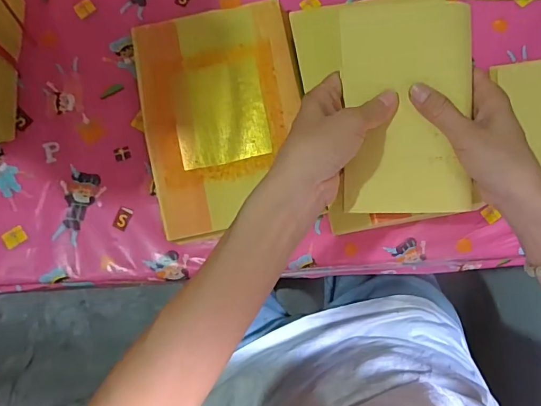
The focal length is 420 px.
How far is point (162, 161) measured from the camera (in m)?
0.456

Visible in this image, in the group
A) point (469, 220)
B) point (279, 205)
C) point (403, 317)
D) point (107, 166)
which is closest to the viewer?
point (279, 205)

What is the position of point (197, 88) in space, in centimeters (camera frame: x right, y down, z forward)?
(-6.8, -11.8, 46.7)

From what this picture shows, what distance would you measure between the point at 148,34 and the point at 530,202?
415 mm

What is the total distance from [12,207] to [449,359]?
20.60 inches

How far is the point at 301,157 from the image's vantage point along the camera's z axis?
0.945 ft

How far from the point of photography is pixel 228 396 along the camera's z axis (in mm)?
550

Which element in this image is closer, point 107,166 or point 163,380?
point 163,380

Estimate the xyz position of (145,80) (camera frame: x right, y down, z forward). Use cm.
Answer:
(-12.0, -12.6, 47.6)

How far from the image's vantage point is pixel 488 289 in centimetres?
96.7

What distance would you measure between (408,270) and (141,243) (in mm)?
294

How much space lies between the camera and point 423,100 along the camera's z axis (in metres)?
0.308

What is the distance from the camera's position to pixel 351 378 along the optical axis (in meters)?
0.457

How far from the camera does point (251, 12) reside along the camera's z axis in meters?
0.473

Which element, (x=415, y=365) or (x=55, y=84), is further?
(x=55, y=84)

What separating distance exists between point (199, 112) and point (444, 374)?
0.389 meters

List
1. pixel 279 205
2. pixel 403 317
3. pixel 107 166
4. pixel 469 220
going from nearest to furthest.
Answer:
pixel 279 205, pixel 469 220, pixel 107 166, pixel 403 317

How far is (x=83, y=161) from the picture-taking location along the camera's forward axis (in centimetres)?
49.4

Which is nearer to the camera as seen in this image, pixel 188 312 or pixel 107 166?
pixel 188 312

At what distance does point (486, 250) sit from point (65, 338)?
1.206 meters

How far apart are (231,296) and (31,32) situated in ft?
1.324

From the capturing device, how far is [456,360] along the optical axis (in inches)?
20.03

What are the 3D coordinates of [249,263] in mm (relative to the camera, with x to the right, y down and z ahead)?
(-11, 41, 291)
